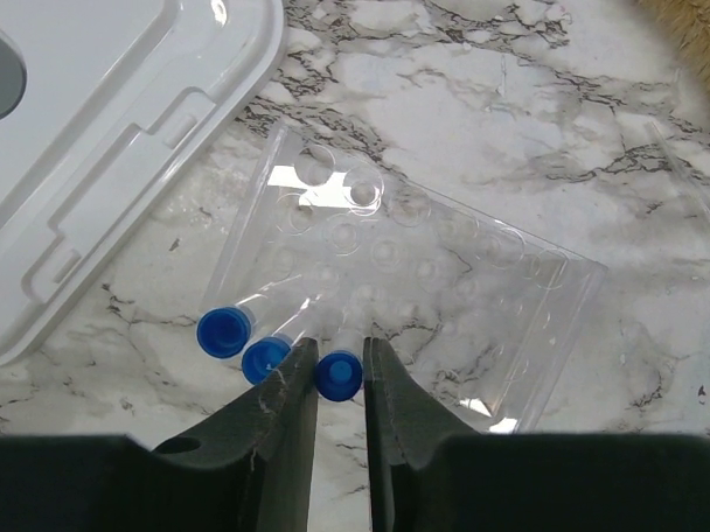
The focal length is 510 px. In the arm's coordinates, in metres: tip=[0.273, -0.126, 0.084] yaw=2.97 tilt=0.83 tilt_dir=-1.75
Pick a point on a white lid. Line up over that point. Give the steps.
White lid: at (44, 152)
Going straight down, the gripper lands at: (344, 349)
Offset right in the picture: about -0.121 m
Offset up in the picture: about 0.069 m
Picture right, in the arm's axes = (cos(yaw), sin(yaw)) = (cos(2.97), sin(2.97)) = (-0.985, 0.171)
Picture up, in the arm's axes = (-sin(yaw), cos(yaw)) = (-0.171, -0.985)
Move = offset right * picture right + offset up * picture up = -0.121 * (-0.985, 0.171) + 0.069 * (-0.171, -0.985) = (0.107, -0.089) m
Target = tip + move = (0.273, -0.126) + (0.107, -0.089) = (0.380, -0.215) m
Distance to move = sqrt(0.107^2 + (-0.089)^2) = 0.139 m
Lined up to begin with (within 0.02 m)? 0.139 >= 0.02, so no
